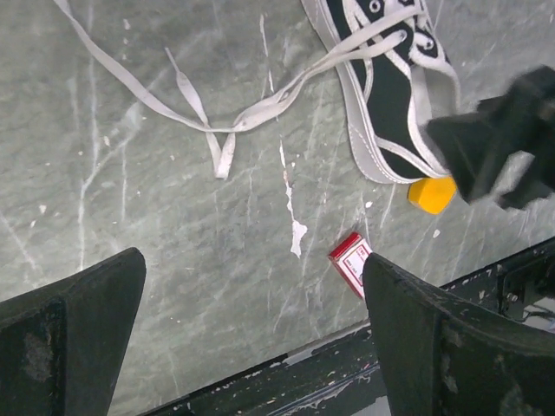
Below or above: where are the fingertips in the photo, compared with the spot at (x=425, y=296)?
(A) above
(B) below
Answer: (A) above
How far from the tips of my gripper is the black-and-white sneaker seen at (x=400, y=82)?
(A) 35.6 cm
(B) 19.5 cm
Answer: (B) 19.5 cm
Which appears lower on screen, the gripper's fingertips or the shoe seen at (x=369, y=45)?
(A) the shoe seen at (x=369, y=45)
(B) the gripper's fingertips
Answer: (B) the gripper's fingertips
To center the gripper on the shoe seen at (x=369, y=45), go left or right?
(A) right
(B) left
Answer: (A) right
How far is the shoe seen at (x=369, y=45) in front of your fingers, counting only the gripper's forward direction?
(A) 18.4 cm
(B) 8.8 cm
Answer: (A) 18.4 cm
